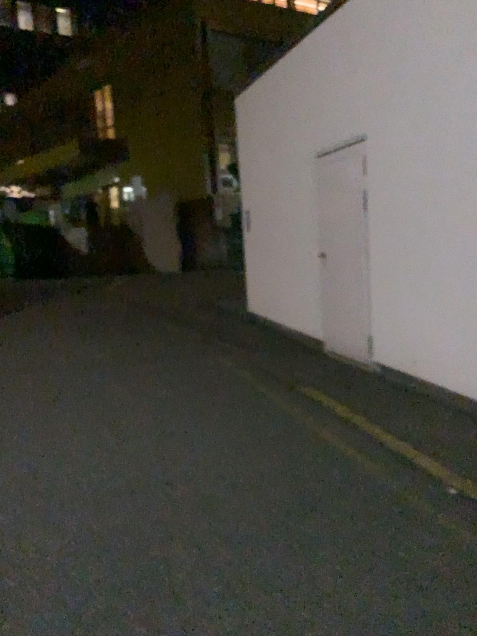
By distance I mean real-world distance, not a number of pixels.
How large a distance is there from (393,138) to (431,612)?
3715mm

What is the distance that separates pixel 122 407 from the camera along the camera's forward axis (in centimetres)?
498

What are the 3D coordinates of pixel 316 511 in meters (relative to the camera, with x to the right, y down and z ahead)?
(0.39, 0.97, 3.14)

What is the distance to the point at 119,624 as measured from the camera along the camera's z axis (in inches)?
89.4

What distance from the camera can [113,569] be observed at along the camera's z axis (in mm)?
2627

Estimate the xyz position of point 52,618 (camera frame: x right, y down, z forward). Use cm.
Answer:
(-69, 112, 231)

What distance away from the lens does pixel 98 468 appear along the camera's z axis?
12.2 feet

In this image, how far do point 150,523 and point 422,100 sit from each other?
3.49m

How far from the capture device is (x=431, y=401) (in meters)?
4.71

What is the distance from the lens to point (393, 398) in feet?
16.1

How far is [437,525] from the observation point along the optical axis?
2.96 metres

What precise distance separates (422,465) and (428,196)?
78.7 inches

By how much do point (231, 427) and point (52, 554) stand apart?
1.89 m

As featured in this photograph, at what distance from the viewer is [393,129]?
4978 mm

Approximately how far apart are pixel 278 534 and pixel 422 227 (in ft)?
8.91

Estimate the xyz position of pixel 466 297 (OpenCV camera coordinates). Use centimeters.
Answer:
(156, -14, 427)

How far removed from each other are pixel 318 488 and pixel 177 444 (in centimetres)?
110

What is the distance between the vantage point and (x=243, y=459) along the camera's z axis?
385cm
